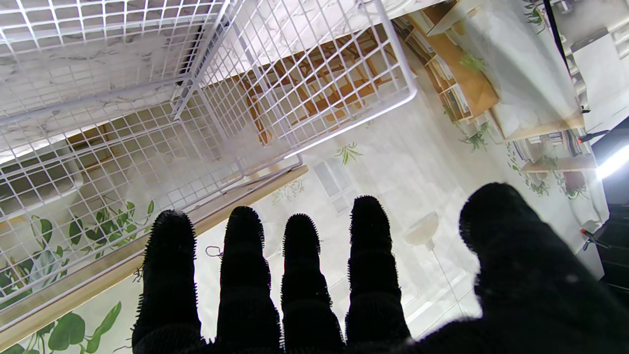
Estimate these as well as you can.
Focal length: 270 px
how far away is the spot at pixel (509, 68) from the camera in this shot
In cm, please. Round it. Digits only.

107

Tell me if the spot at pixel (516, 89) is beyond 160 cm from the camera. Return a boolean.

False

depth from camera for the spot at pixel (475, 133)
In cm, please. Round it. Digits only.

95

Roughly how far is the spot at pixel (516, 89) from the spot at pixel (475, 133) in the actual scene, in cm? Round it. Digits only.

32

